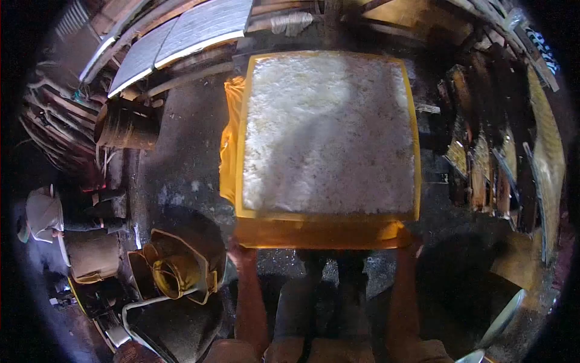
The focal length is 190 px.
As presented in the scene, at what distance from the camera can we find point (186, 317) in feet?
2.609

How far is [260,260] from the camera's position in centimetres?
115.8

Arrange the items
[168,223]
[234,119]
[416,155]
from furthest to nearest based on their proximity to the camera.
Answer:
[168,223] > [234,119] > [416,155]

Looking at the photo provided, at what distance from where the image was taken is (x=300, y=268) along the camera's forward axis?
109.8cm

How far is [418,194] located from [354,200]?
20.9 centimetres

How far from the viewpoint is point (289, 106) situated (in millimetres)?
526

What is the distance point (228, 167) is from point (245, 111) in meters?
0.224

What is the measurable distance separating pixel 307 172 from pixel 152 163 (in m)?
1.490

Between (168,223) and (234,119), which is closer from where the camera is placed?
(234,119)

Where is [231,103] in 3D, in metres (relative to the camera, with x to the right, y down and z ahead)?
(-0.256, -0.310, 0.650)

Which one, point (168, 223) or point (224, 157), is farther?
point (168, 223)

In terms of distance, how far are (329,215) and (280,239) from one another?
185 mm

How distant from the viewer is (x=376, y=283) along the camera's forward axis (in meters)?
1.027

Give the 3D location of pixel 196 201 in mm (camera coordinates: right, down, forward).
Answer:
(-719, 129, 1207)

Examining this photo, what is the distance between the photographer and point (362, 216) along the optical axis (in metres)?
0.503

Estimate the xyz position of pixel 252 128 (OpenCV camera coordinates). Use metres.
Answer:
(-0.134, -0.166, 0.542)

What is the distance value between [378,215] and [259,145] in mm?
406

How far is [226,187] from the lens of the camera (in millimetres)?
661

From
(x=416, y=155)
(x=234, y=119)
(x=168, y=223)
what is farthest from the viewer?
(x=168, y=223)

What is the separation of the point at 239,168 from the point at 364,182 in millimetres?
369

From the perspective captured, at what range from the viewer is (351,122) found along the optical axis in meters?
0.507

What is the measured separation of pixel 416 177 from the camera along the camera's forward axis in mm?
481
